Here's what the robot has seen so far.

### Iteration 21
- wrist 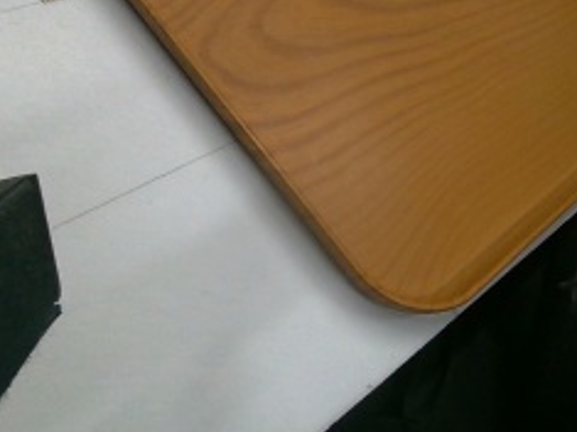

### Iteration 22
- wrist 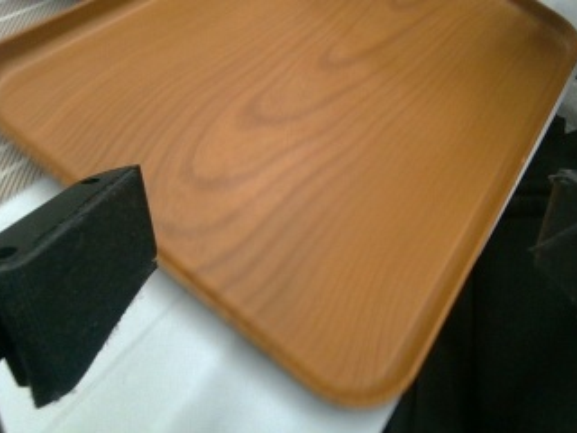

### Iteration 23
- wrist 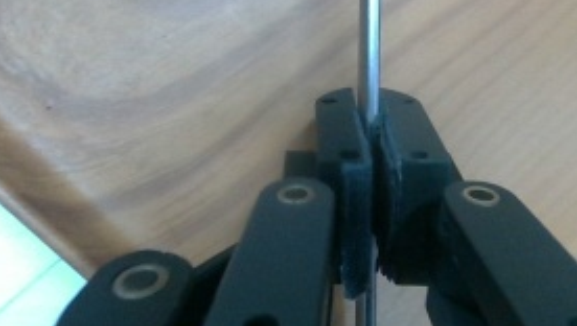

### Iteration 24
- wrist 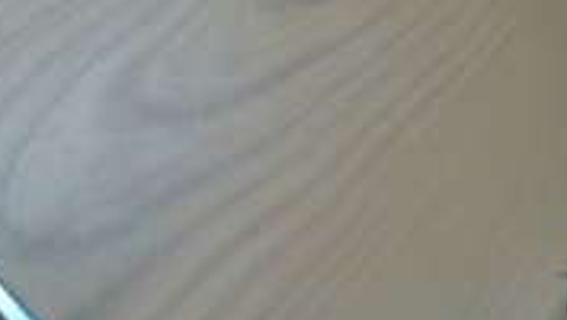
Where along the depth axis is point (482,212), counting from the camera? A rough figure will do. 236mm
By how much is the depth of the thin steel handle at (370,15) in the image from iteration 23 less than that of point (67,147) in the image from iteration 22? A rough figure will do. 114mm
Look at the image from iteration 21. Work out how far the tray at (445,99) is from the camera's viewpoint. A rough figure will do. 258mm
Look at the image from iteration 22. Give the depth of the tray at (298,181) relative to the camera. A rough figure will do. 217mm
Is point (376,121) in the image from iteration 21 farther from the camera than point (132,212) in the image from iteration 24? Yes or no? Yes
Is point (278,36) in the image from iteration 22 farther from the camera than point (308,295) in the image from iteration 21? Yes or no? Yes
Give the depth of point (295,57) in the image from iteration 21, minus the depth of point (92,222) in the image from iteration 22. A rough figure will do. 169mm
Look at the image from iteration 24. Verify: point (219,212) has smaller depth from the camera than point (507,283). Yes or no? Yes
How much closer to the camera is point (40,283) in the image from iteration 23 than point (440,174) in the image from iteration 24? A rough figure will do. 130mm
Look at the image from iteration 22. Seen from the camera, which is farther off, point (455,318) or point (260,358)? Point (455,318)
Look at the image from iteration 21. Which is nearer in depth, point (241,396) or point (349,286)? Point (241,396)
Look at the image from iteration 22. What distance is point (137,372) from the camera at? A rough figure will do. 166mm
